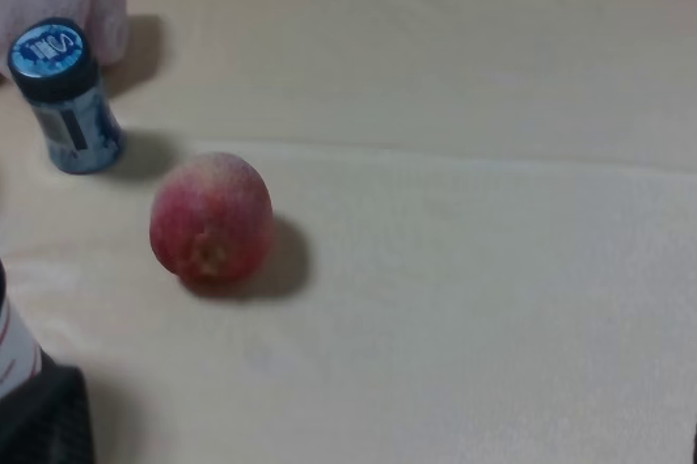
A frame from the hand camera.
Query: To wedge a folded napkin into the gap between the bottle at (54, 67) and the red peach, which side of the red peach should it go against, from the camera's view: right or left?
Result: left
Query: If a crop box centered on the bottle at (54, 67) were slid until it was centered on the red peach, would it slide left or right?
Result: right
